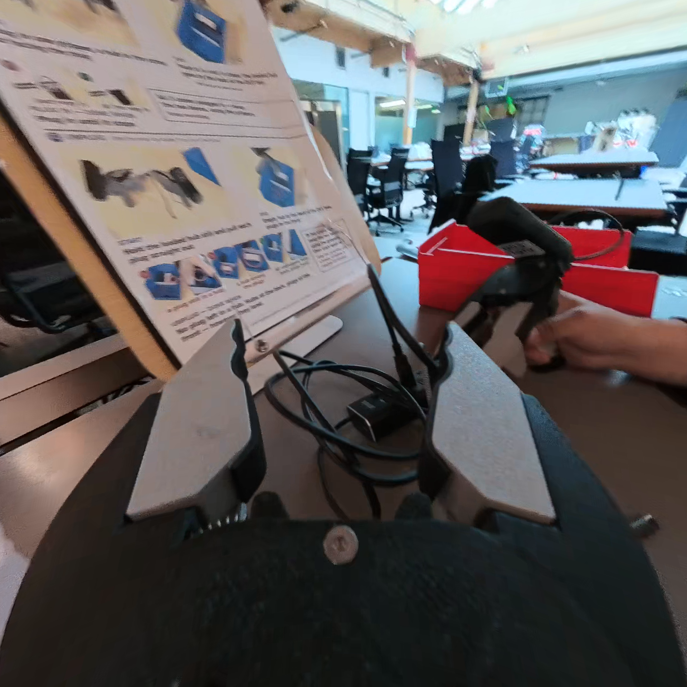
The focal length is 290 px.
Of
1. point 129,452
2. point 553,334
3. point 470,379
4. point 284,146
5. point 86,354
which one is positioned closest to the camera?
point 129,452

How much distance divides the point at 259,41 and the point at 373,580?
1.601ft

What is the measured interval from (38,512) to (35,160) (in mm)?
265

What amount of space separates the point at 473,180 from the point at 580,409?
6.563 feet

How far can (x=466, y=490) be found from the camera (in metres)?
0.063

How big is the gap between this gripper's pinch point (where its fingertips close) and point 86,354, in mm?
469

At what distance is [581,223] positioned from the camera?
137.2 cm

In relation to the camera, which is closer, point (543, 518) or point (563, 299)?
point (543, 518)

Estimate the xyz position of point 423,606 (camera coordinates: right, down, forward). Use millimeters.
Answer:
(12, 39, 43)

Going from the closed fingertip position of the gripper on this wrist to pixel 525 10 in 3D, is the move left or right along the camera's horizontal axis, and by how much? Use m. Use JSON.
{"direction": "right", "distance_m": 2.916}

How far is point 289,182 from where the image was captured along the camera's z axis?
1.109ft

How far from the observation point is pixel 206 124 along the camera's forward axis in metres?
0.277

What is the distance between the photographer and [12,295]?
3.917 feet

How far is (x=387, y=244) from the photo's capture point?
2.757ft

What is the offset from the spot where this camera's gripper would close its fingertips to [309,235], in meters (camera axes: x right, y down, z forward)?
(-0.041, -0.114, 0.192)

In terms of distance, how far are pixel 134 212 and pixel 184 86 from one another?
0.487 feet

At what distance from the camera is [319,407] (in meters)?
0.316

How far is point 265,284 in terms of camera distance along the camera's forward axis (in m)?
0.287

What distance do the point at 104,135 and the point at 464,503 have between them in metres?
0.321

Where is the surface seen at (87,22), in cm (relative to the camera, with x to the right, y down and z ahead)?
(-20.0, -25.1, 22.6)

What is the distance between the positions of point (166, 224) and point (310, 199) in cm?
17.8

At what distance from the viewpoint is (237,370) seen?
10.0 cm

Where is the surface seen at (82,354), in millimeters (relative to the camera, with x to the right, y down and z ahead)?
(-386, 17, 426)

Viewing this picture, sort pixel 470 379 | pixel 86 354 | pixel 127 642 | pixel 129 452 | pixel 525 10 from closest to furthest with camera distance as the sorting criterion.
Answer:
pixel 127 642, pixel 129 452, pixel 470 379, pixel 86 354, pixel 525 10

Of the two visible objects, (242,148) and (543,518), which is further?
(242,148)

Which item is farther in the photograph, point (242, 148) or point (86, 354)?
point (86, 354)

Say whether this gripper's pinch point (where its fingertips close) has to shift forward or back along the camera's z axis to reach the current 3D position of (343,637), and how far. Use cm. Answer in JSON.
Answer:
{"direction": "back", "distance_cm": 11.2}
